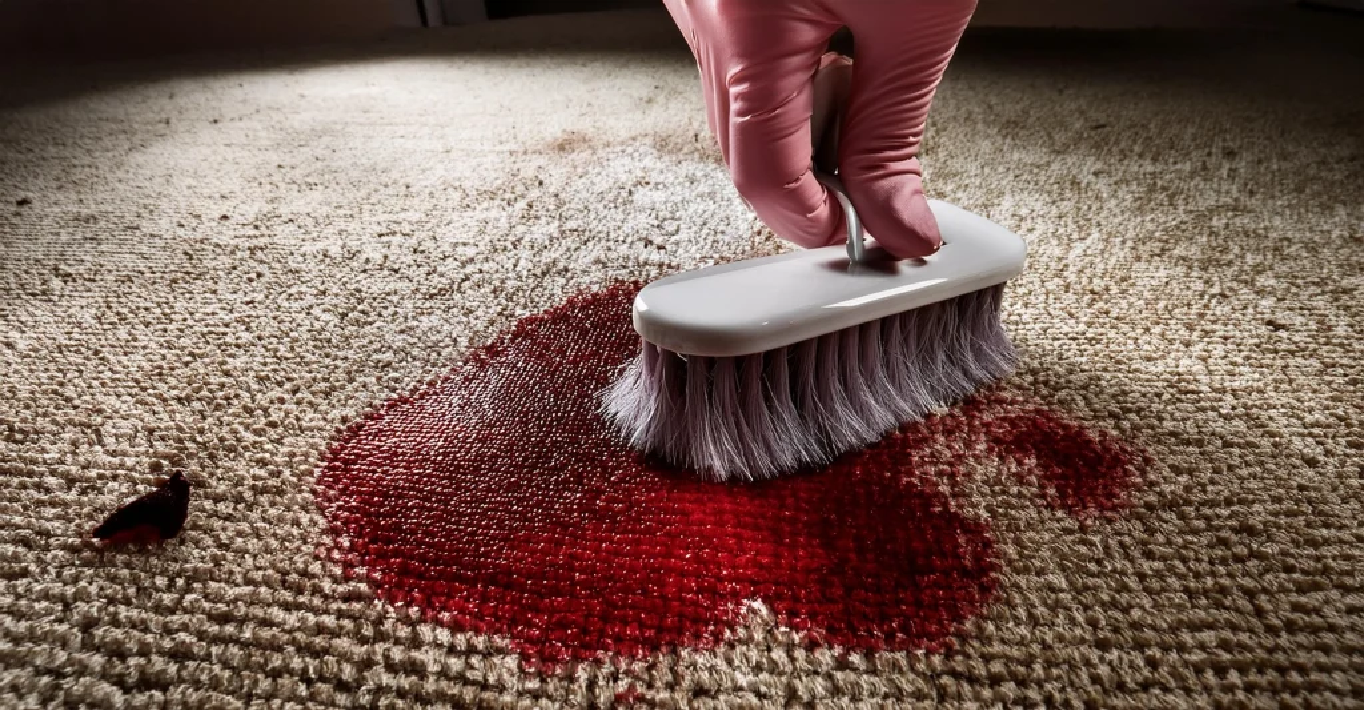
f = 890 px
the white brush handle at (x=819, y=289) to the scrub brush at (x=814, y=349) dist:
21mm
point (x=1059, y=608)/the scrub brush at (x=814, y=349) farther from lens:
the scrub brush at (x=814, y=349)
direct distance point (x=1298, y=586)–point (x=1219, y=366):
115mm
